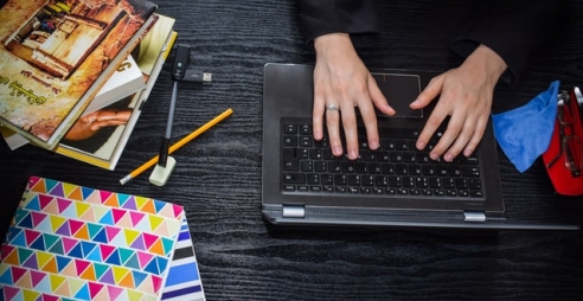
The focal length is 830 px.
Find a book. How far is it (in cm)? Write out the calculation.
Position in the image: (129, 106)
Opposite edges: (87, 162), (177, 33)
Size in the image = sqrt((177 - 87)**2 + (162 - 33)**2) = 157 px
Physical size ~ 21.5 cm
Depth = focal length * physical size / size in the image = 830 * 21.5 / 157 = 113.7 cm
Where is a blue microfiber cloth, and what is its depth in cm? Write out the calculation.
Position in the image: (527, 128)
Opposite edges: (508, 158), (558, 81)
Size in the image = sqrt((558 - 508)**2 + (158 - 81)**2) = 92 px
Physical size ~ 13.3 cm
Depth = focal length * physical size / size in the image = 830 * 13.3 / 92 = 120.0 cm
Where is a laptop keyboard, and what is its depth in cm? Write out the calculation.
Position in the image: (375, 166)
Opposite edges: (284, 159), (479, 178)
Size in the image = sqrt((479 - 284)**2 + (178 - 159)**2) = 196 px
Physical size ~ 26.8 cm
Depth = focal length * physical size / size in the image = 830 * 26.8 / 196 = 113.5 cm
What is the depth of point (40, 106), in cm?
108.7
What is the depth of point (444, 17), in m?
1.28
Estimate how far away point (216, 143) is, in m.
1.16
